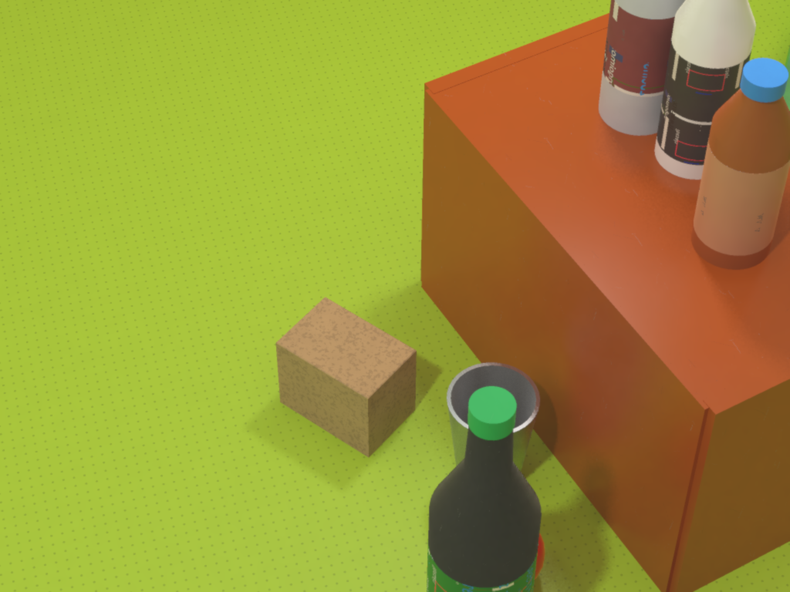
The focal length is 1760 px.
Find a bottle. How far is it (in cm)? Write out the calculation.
Pixel: (484, 509)
Opposite edges: (436, 488), (534, 491)
Apparent size = sqrt((534 - 436)^2 + (491 - 488)^2) = 98 px
Physical size: about 6.5 cm
Depth = focal length * physical size / apparent size = 1760 * 6.5 / 98 = 116.7 cm
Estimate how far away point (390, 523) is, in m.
1.407
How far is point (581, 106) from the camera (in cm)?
139.1
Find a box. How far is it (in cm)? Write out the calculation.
Pixel: (346, 376)
Opposite edges: (283, 335), (410, 415)
Apparent size = sqrt((410 - 283)^2 + (415 - 335)^2) = 150 px
Physical size: about 12.9 cm
Depth = focal length * physical size / apparent size = 1760 * 12.9 / 150 = 151.4 cm
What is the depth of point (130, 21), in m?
1.824
